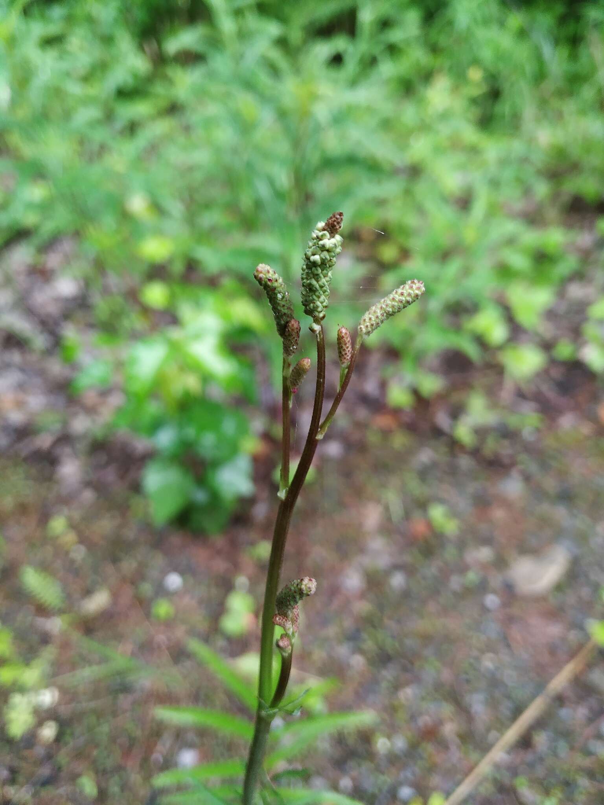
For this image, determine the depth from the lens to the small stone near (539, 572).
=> Roughly 326 mm from the viewpoint.
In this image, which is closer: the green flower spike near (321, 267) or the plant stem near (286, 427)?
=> The green flower spike, it seems.
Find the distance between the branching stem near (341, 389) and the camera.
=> Roughly 121 mm.
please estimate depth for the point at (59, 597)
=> I'd say 327 mm.
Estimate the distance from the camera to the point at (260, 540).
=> I'd say 365 mm.
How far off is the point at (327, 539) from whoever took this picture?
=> Around 361 mm.
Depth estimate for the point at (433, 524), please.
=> Around 363 mm.
